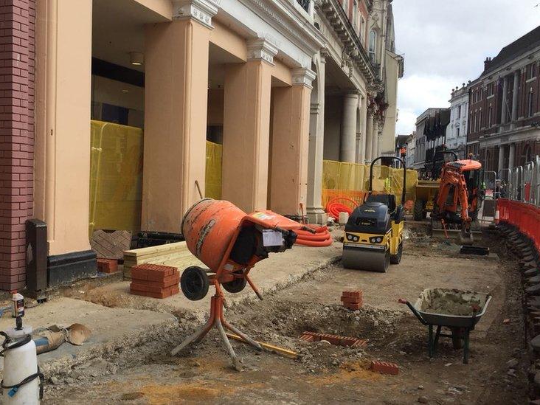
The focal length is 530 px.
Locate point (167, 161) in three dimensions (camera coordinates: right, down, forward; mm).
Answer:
(-1757, -697, 9121)

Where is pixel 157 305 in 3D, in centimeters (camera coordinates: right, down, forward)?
(-130, 119, 614)

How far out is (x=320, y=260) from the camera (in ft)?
36.5

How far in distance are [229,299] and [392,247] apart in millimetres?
5879

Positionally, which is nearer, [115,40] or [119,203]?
[119,203]

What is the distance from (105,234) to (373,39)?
30.5m

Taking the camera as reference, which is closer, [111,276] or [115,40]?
[111,276]

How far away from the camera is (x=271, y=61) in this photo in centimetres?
1267

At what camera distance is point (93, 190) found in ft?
27.1

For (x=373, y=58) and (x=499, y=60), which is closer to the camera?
(x=373, y=58)

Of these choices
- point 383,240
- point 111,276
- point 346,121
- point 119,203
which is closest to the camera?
point 111,276

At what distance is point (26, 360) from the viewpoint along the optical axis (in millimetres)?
3537

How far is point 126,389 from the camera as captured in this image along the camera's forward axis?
4.29 metres

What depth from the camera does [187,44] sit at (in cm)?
895

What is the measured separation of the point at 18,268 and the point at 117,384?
2318mm

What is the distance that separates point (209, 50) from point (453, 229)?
1084 cm

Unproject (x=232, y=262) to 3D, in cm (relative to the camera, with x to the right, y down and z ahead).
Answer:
(-35, 56, 500)

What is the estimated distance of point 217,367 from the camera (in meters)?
4.94

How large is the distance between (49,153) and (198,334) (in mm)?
2820

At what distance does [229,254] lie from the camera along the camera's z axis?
4.92 m

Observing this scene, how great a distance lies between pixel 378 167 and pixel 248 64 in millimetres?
16412

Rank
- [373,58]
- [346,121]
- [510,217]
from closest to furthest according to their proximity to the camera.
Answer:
[510,217] → [346,121] → [373,58]

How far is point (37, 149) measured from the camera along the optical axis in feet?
20.1
